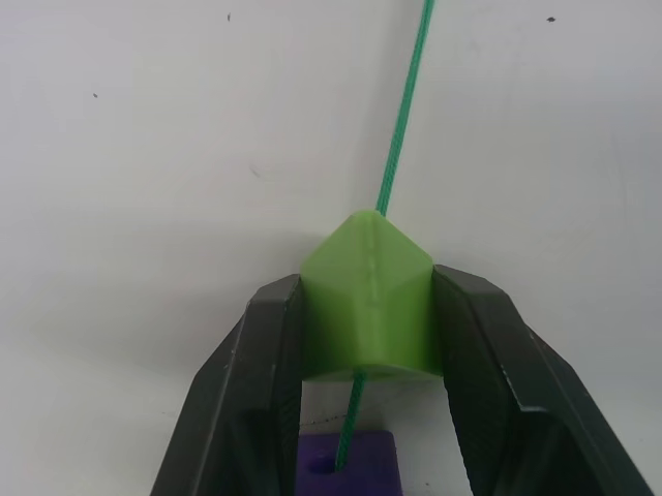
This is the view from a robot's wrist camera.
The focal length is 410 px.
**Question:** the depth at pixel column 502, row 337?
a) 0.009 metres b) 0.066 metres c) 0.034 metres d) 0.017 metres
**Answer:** b

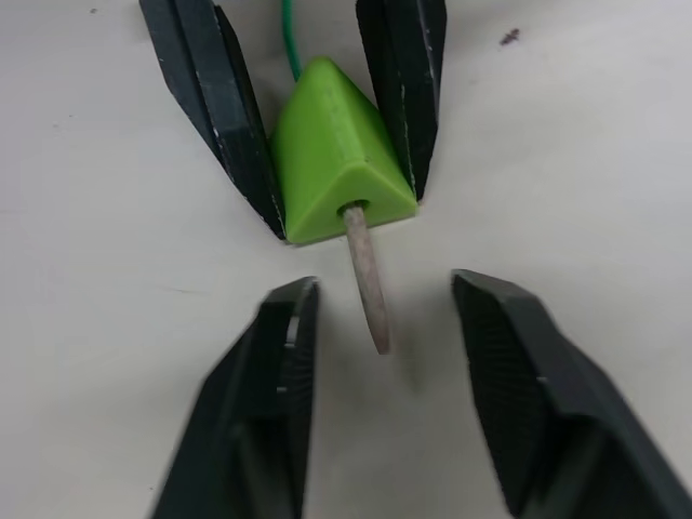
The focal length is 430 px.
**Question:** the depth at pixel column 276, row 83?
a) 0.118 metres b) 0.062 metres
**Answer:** a

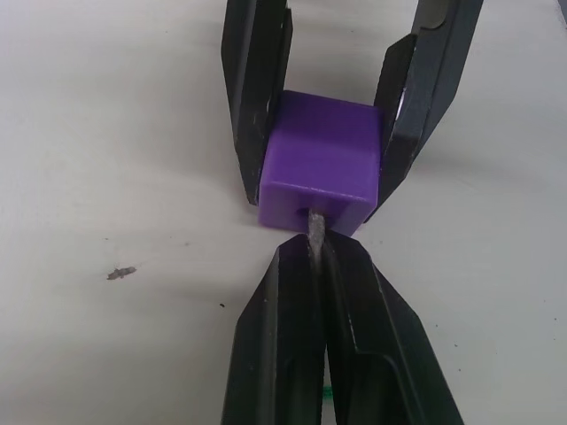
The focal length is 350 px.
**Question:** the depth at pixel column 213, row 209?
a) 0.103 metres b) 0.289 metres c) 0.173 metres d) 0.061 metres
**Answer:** a

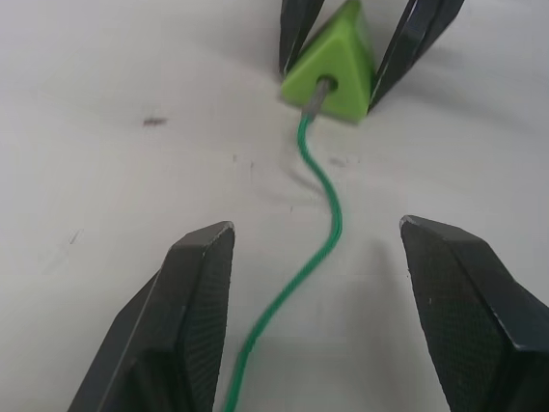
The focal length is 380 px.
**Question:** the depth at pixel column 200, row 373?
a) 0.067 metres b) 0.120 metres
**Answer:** a

